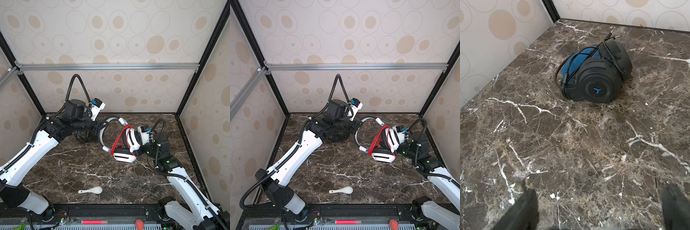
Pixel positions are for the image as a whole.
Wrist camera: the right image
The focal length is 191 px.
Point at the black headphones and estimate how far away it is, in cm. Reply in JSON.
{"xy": [595, 76], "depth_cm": 39.3}
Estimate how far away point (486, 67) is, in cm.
73.6
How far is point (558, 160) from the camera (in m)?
0.396
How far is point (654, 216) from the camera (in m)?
0.284
